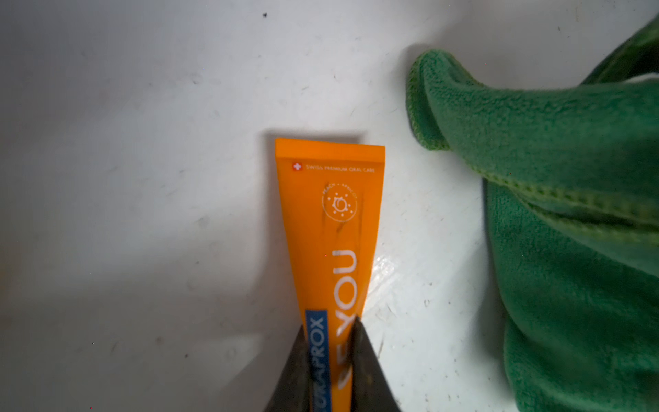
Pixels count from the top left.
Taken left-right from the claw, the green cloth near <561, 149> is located 64 mm to the right.
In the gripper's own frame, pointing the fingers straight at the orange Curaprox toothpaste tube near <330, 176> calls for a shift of 1 mm to the right and 59 mm up.
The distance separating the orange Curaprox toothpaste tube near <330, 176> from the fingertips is 61 mm.
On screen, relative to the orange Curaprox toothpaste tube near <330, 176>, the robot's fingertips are lower.
